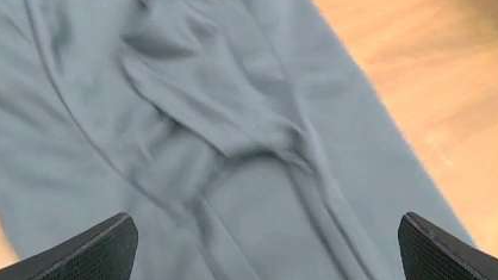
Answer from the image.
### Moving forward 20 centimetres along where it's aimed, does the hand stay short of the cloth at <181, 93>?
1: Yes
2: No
2

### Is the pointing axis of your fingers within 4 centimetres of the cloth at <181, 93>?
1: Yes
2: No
2

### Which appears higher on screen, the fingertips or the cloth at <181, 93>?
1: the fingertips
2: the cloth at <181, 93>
2

